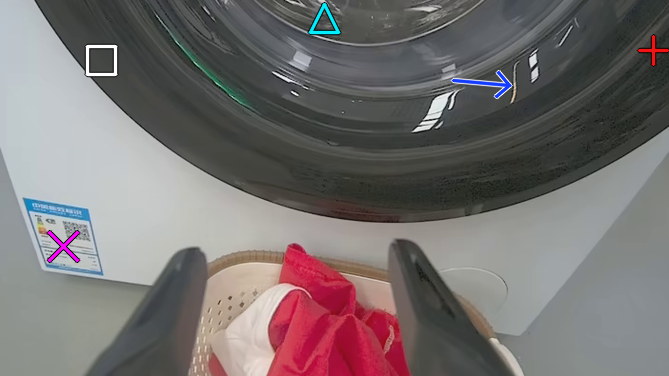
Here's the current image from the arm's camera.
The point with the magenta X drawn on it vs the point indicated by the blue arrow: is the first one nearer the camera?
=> No.
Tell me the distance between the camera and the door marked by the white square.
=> Approx. 30.7 cm.
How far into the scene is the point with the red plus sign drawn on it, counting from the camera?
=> Approx. 29.7 cm.
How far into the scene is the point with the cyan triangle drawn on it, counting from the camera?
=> Approx. 34.0 cm.
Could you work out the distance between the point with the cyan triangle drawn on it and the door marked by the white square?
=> Approx. 15.9 cm.
